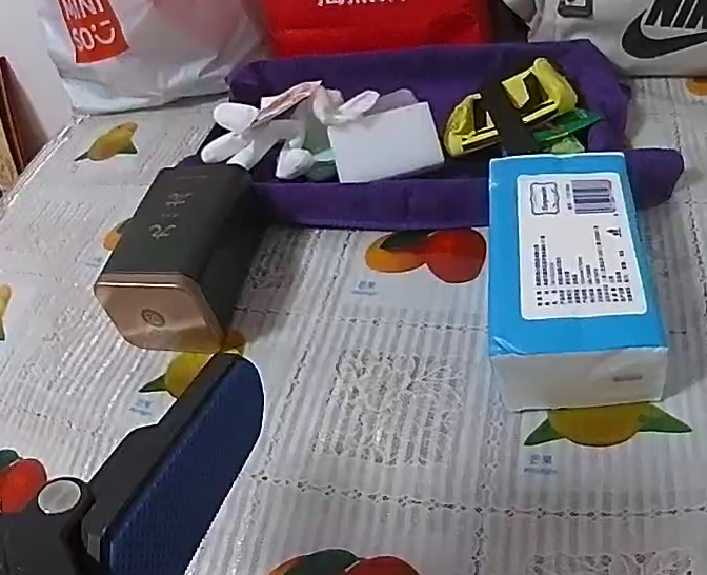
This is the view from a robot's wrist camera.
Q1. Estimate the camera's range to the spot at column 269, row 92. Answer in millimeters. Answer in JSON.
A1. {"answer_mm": 621}

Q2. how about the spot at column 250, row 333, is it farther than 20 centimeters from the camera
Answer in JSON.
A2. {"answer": true}

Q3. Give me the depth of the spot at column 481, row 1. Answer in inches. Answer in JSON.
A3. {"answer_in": 23}

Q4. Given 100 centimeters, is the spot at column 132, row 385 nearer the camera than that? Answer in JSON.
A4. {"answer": true}

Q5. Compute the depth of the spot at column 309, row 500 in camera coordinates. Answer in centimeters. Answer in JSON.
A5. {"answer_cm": 34}

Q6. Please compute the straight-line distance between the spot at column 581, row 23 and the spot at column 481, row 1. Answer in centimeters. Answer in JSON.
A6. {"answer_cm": 11}

